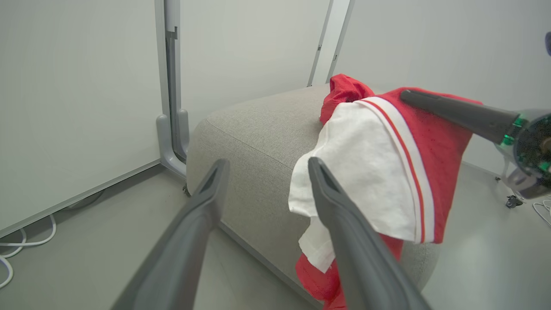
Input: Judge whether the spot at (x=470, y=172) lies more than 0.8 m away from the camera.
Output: Yes
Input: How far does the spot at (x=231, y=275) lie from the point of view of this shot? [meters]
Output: Roughly 0.52 m from the viewpoint.
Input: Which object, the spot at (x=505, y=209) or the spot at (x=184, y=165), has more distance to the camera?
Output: The spot at (x=505, y=209) lies farther out.
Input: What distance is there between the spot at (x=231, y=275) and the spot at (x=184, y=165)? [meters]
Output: 0.41 m
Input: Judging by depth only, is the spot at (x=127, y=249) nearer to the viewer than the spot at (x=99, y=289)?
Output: No
